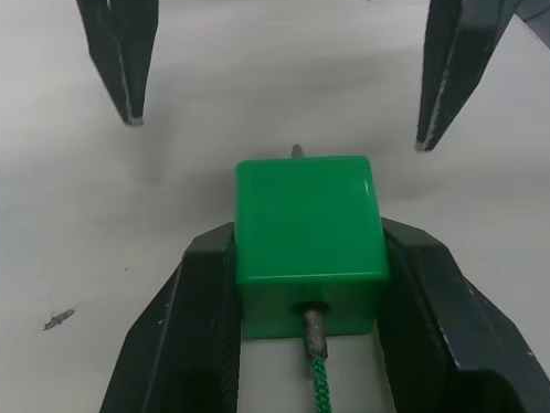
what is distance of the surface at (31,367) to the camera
~0.095 m.
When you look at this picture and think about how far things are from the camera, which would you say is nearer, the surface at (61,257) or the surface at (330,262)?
The surface at (330,262).
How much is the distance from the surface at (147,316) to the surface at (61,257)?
~0.058 m.
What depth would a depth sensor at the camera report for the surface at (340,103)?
~0.139 m.
